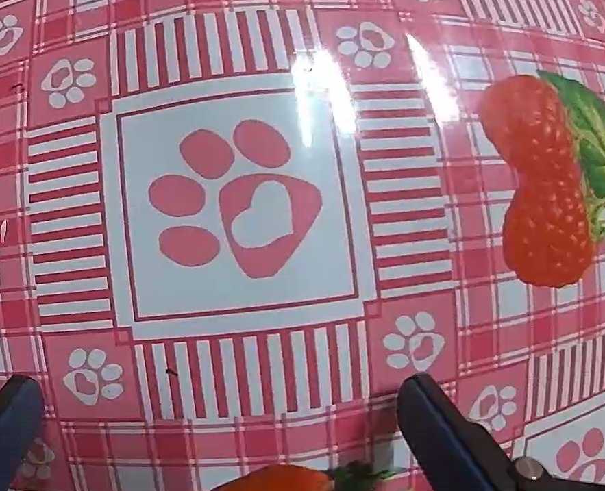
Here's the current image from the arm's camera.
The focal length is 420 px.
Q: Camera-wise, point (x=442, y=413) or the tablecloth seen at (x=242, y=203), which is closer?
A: Point (x=442, y=413)
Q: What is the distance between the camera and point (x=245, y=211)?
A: 12.0 centimetres
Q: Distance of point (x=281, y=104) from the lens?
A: 12.3 centimetres
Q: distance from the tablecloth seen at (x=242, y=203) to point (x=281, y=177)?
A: 1.4 centimetres
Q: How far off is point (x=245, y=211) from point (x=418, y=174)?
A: 5.5 centimetres
